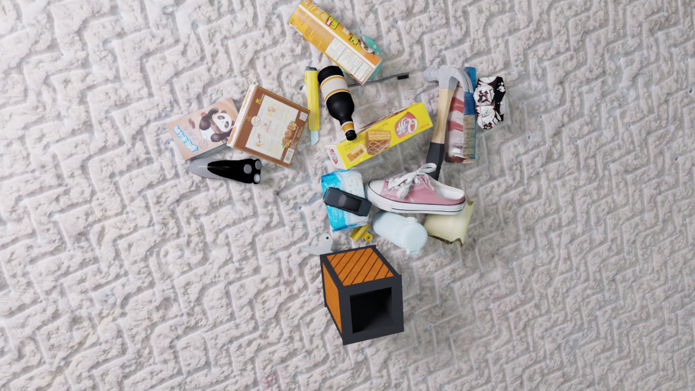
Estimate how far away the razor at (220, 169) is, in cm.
110.2
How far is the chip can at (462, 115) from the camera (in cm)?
121.4
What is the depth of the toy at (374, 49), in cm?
116.3
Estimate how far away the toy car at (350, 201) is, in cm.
112.2
